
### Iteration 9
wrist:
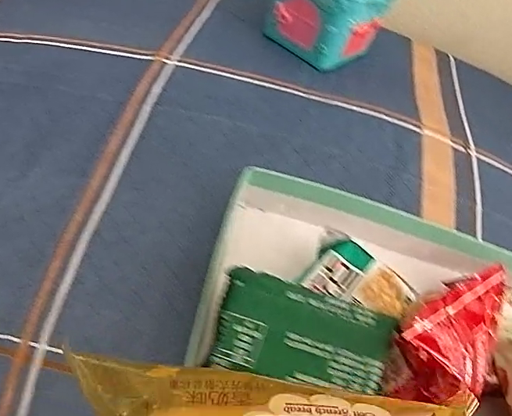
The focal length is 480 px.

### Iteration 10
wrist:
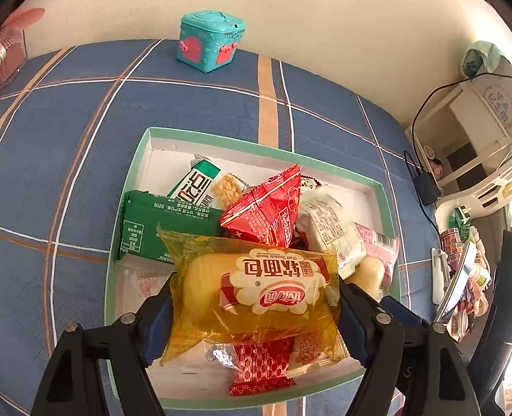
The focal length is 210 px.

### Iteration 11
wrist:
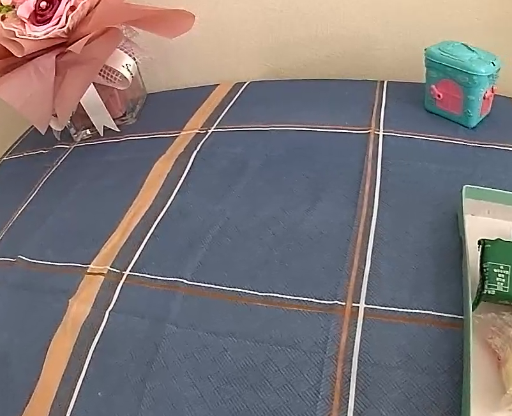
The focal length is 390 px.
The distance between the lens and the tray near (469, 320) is 210 mm.
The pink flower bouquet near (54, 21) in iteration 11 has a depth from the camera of 376 mm.
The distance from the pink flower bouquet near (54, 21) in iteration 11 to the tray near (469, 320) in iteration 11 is 491 mm.
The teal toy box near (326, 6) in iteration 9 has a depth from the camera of 339 mm.
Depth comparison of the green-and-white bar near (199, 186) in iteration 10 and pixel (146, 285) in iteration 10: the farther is the green-and-white bar near (199, 186) in iteration 10.
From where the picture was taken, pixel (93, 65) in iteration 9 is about 332 mm away.
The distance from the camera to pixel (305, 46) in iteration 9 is 378 mm.
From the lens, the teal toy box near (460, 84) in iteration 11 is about 392 mm away.
